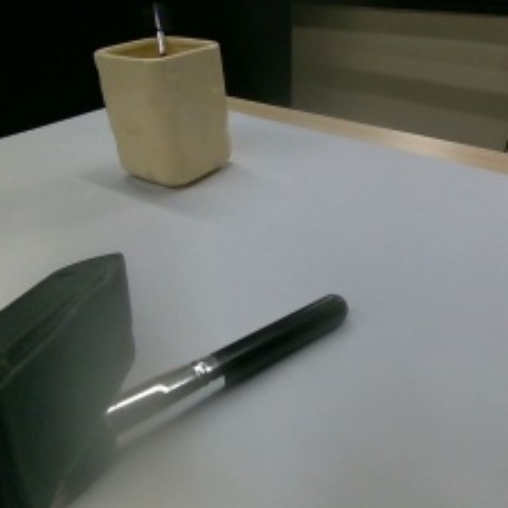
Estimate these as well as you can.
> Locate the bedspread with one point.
No bedspread visible
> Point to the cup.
(165, 109)
